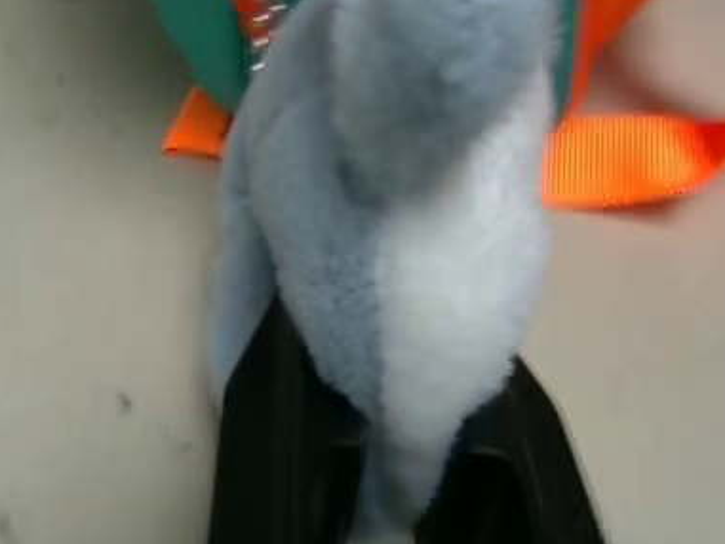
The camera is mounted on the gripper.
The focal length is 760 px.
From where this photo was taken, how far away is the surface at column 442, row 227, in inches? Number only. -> 3.5
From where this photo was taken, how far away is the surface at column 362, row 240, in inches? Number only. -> 3.5
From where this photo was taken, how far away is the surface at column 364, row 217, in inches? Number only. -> 3.5
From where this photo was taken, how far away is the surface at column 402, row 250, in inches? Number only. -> 3.5
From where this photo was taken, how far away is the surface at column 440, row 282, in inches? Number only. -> 3.5
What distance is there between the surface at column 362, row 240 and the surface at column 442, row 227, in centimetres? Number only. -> 0.9
